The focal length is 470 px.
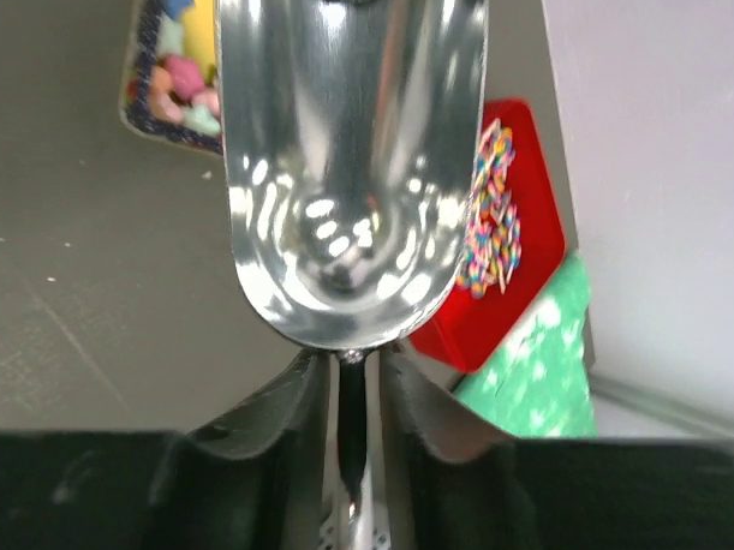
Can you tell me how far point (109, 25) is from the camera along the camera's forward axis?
0.255m

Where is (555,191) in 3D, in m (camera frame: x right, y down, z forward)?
(0.227, -0.100, 0.565)

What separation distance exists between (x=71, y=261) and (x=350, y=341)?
0.216 metres

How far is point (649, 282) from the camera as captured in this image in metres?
0.584

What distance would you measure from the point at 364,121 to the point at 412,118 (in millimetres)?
11

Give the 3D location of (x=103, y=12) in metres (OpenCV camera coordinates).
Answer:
(-0.141, -0.141, 0.252)

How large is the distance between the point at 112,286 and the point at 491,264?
0.344 meters

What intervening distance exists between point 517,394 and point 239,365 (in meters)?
0.335

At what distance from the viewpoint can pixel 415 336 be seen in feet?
1.416

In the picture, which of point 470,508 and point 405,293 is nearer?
point 470,508

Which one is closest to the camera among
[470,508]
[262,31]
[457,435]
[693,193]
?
[470,508]

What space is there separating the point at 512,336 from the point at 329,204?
17.36 inches

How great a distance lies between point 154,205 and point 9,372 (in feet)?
0.393

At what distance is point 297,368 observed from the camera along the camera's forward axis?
11.1 centimetres

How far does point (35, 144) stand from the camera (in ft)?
0.797

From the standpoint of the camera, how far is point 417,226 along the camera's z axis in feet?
0.397

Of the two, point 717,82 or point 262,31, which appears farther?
point 717,82

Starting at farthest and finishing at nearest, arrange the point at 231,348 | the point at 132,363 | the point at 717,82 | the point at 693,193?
1. the point at 693,193
2. the point at 717,82
3. the point at 231,348
4. the point at 132,363

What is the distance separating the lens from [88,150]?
25.8 centimetres

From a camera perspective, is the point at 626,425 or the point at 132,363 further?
the point at 626,425

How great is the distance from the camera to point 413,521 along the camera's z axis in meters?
0.056

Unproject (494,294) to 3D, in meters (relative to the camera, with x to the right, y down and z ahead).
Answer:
(0.133, 0.021, 0.491)

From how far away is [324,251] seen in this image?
0.120 meters
